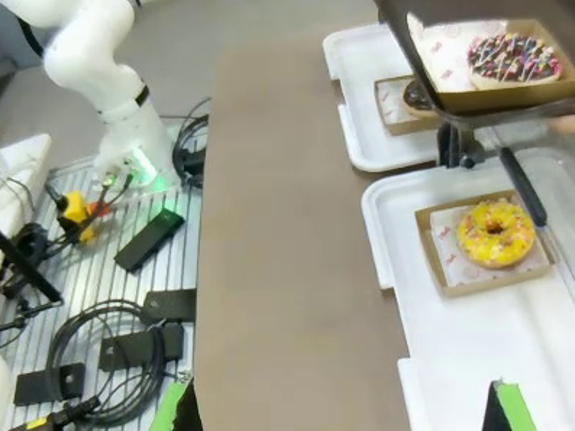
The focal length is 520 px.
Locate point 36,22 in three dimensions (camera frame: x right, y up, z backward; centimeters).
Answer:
(-47.3, 36.8, -86.8)

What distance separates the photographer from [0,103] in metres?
3.589

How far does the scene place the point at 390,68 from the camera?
94.8 centimetres

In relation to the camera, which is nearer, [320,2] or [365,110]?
[365,110]

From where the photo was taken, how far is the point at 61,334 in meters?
0.866

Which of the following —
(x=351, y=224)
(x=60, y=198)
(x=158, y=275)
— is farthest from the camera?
(x=60, y=198)

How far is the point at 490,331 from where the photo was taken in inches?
21.18

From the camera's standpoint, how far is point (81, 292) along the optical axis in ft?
3.165

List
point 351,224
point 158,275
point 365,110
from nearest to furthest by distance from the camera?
point 351,224, point 365,110, point 158,275

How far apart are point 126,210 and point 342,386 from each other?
70.7 cm

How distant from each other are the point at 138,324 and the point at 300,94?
0.511 metres

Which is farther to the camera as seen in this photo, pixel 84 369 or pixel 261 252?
pixel 84 369

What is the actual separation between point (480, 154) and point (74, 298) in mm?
774

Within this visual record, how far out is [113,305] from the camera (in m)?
0.883

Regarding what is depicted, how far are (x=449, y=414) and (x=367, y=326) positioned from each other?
0.149 meters

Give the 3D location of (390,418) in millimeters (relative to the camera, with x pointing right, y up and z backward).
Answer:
(106, -210, -508)

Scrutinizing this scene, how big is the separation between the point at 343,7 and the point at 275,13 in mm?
474

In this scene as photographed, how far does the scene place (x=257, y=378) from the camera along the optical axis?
1.915ft

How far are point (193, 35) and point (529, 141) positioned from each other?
3141 millimetres

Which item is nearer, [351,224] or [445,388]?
[445,388]

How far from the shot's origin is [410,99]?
2.750 ft

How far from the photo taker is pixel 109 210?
1081mm

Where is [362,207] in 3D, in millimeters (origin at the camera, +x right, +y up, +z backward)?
(105, 12, -728)
